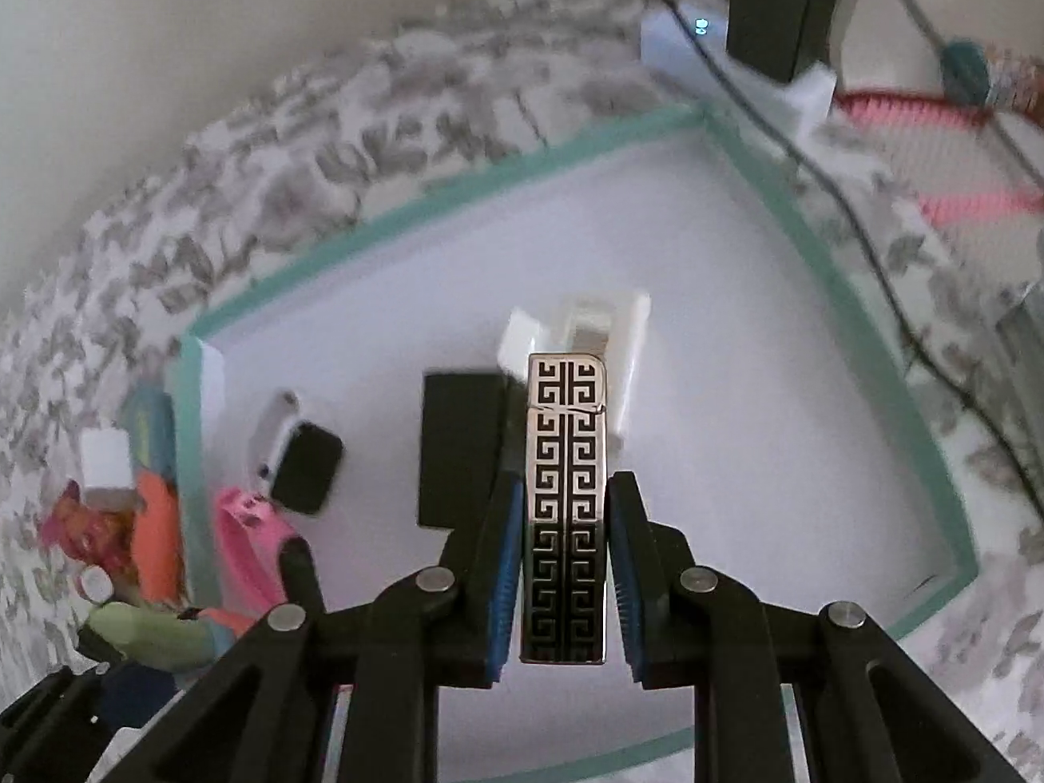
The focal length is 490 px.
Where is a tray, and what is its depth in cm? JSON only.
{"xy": [779, 438], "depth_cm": 16.9}
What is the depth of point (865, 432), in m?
0.16
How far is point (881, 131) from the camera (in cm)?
23.3
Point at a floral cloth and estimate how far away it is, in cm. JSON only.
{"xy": [503, 73], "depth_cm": 28.2}
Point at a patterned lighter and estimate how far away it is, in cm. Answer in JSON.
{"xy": [565, 557], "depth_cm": 10.8}
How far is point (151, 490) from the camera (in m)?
0.18
